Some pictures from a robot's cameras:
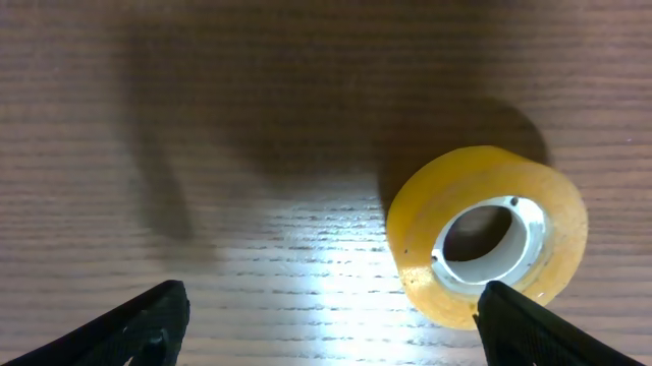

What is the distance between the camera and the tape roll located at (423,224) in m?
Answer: The tape roll located at (423,224) lies at roughly 0.091 metres from the camera.
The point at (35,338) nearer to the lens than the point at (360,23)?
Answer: No.
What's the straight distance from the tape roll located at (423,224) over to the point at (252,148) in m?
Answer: Between the tape roll located at (423,224) and the point at (252,148), the distance is 0.055 metres.
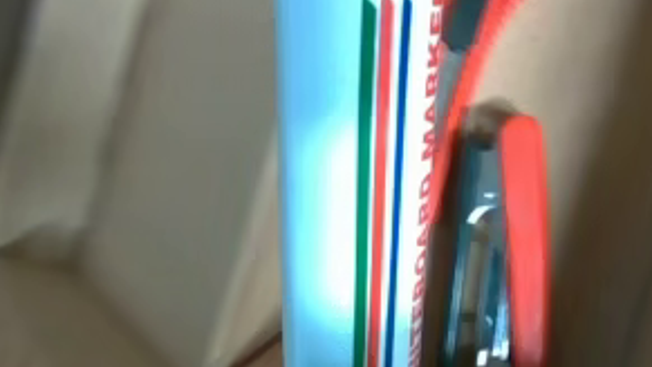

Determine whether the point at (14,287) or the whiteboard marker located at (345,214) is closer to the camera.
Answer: Looking at the point at (14,287) and the whiteboard marker located at (345,214), the camera sits closer to the whiteboard marker located at (345,214).
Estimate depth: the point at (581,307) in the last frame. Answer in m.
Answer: Seen from the camera, the point at (581,307) in the last frame lies at a depth of 0.281 metres.
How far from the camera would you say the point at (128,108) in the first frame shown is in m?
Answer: The point at (128,108) in the first frame shown has a depth from the camera of 0.097 metres.
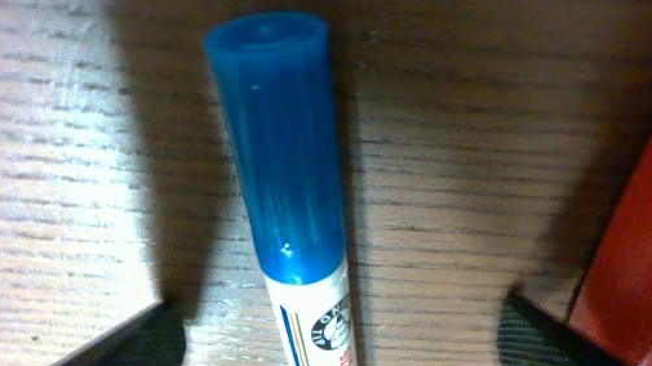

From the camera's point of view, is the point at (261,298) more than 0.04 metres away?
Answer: Yes.
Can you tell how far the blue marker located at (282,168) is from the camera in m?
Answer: The camera's distance to the blue marker located at (282,168) comes out to 0.054 metres.
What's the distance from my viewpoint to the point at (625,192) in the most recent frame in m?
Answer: The estimated depth of the point at (625,192) in the most recent frame from the camera is 0.070 metres.
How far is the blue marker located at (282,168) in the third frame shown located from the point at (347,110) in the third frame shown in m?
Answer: The actual distance between the blue marker located at (282,168) in the third frame shown and the point at (347,110) in the third frame shown is close to 0.016 metres.
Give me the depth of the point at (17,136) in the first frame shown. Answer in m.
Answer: In camera coordinates, the point at (17,136) in the first frame shown has a depth of 0.099 metres.
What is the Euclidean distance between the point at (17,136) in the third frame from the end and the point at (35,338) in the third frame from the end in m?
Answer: The segment joining the point at (17,136) in the third frame from the end and the point at (35,338) in the third frame from the end has a length of 0.078 metres.
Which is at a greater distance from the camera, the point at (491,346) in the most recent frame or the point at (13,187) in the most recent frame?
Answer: Between the point at (491,346) in the most recent frame and the point at (13,187) in the most recent frame, the more distant from the lens is the point at (491,346) in the most recent frame.
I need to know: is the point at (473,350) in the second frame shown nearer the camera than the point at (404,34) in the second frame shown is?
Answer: No.
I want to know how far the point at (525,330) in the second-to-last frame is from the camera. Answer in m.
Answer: The point at (525,330) in the second-to-last frame sits 0.271 metres from the camera.
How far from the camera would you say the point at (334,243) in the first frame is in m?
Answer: The depth of the point at (334,243) in the first frame is 0.114 metres.
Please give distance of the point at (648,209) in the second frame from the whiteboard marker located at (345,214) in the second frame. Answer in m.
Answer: In the real scene, the point at (648,209) in the second frame and the whiteboard marker located at (345,214) in the second frame are separated by 0.244 metres, point to point.
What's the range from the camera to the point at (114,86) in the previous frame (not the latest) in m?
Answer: From the lens, the point at (114,86) in the previous frame (not the latest) is about 0.311 metres away.
